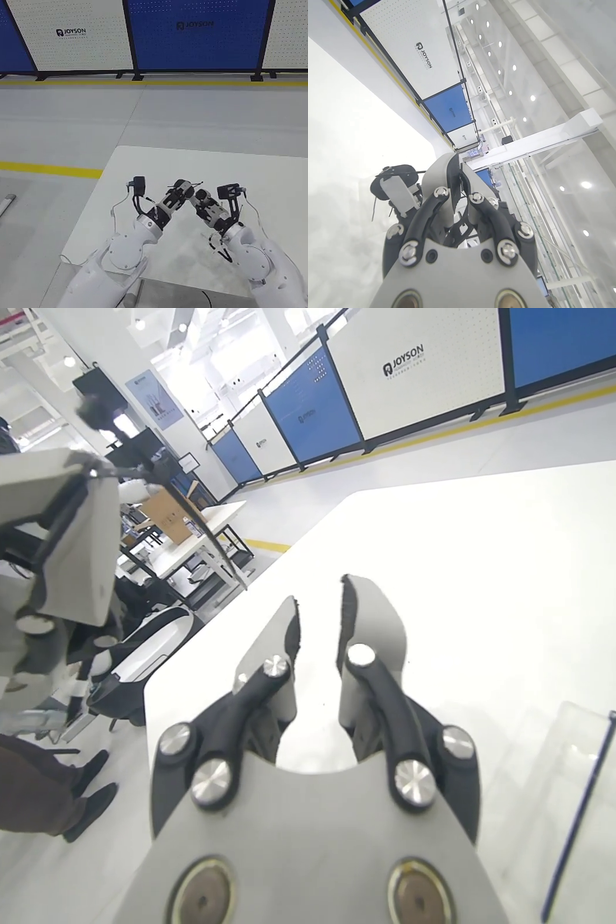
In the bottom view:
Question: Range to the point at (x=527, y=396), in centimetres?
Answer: It's 158.3 cm away.

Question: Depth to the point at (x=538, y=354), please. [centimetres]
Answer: Its depth is about 141.0 cm.

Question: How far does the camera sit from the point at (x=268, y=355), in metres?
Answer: 4.084 m.

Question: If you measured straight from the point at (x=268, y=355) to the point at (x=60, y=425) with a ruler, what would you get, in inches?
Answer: Approximately 131.5 in.

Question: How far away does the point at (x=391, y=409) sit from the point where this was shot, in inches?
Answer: It's roughly 86.7 in from the lens.

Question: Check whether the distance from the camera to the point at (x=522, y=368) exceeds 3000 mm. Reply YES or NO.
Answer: NO.

